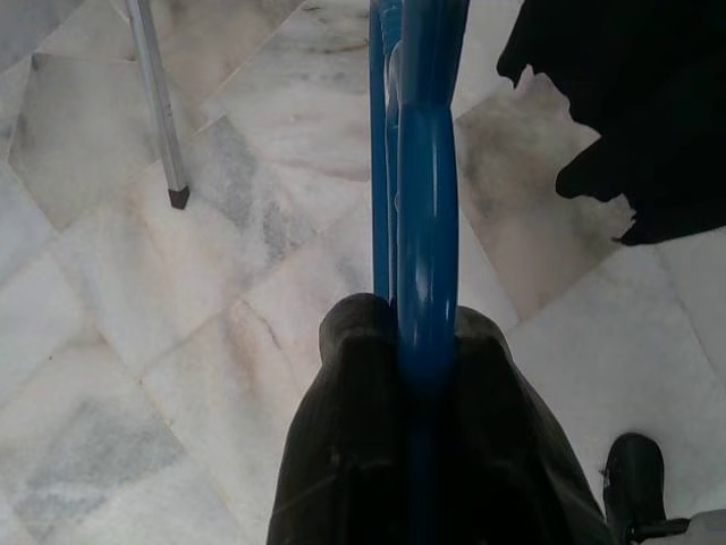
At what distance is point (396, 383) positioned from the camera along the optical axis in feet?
0.220

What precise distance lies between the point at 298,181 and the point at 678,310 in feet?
1.941

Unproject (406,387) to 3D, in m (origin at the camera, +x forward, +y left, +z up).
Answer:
(0.069, -0.006, -0.017)

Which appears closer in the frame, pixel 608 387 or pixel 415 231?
pixel 415 231

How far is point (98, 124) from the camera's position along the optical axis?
779mm

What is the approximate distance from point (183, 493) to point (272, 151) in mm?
529

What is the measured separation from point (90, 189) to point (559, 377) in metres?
0.788

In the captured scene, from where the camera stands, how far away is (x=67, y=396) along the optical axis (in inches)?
27.60

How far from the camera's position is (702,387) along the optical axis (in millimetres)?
637

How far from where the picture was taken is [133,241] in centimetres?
73.4

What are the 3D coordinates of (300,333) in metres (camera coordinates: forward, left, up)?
(0.689, 0.098, -0.090)

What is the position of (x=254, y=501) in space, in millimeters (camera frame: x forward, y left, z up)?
(653, 157, -323)

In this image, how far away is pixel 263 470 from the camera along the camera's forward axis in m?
0.659

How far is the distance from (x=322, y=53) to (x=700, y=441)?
0.806 m

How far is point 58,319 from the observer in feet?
2.373

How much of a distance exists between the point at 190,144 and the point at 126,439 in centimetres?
46.7

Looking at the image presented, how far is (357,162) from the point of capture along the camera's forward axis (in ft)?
2.389

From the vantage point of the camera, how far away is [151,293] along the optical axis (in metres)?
0.718

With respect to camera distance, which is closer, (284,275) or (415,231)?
(415,231)

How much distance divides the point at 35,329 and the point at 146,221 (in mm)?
240

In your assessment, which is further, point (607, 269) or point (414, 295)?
point (607, 269)
